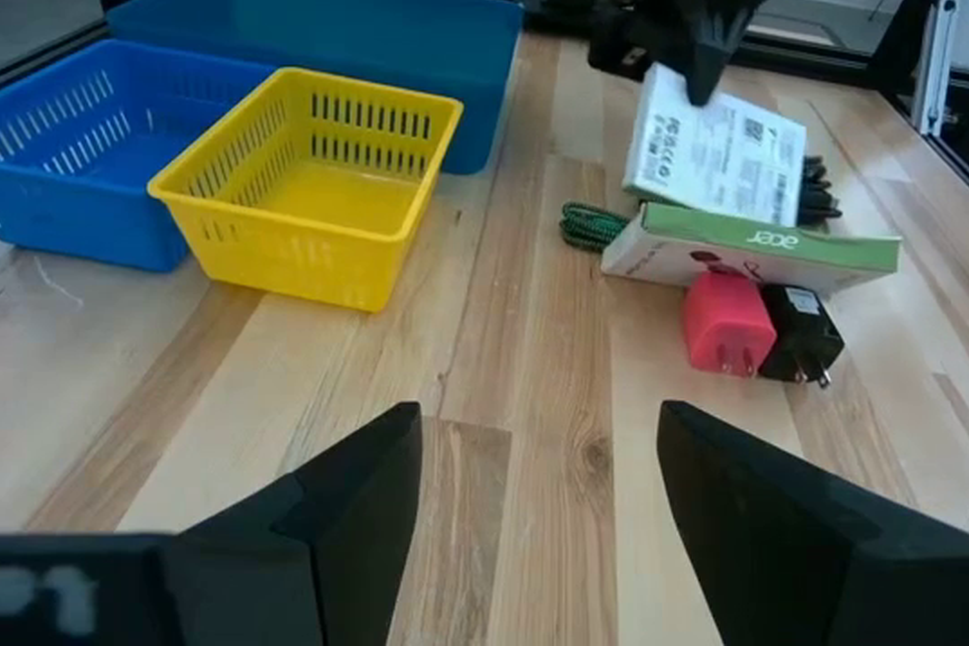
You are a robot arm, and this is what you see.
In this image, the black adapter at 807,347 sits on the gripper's right.
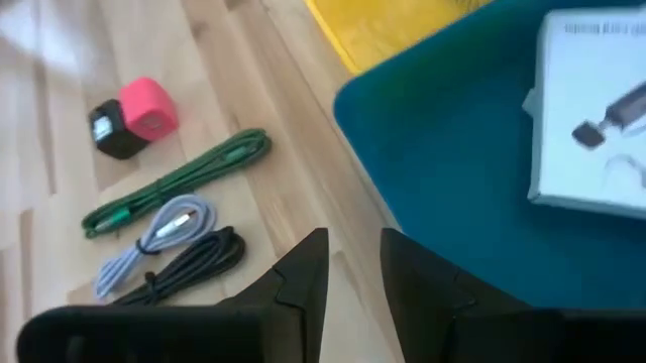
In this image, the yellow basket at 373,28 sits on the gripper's right.
